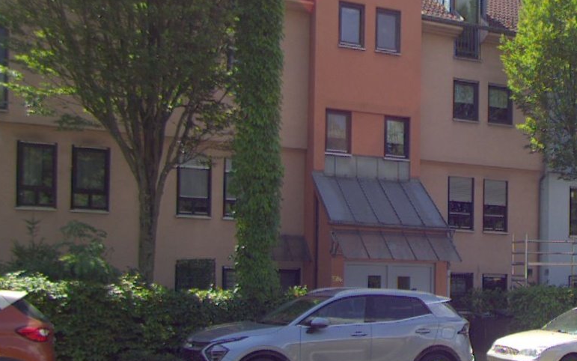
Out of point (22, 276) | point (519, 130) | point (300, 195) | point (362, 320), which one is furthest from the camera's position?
point (519, 130)

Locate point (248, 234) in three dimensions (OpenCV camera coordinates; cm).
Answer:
(-70, 98, 1408)

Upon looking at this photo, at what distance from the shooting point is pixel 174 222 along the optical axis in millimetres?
19338

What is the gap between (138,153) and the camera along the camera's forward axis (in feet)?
49.2

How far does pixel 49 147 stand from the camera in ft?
62.1

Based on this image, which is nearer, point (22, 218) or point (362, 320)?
point (362, 320)

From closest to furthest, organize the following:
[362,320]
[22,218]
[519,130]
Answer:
[362,320]
[22,218]
[519,130]

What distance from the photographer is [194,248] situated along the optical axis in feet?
63.6

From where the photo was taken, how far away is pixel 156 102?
582 inches

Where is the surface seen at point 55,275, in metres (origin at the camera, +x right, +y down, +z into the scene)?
(-4.05, 1.68, 14.13)

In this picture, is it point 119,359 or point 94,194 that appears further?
point 94,194

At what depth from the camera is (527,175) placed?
71.1ft

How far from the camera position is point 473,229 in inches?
829

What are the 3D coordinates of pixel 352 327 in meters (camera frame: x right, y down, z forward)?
(0.91, 2.00, 10.45)

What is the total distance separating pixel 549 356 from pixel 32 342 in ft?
25.3

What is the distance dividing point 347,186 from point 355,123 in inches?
73.6

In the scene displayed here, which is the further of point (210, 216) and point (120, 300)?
point (210, 216)

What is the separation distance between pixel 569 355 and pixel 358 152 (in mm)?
9123

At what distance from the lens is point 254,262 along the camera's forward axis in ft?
46.3

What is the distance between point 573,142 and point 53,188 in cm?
1231

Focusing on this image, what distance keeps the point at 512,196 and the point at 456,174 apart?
74.8 inches

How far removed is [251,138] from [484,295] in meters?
8.01

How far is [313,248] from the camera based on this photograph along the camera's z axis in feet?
61.8
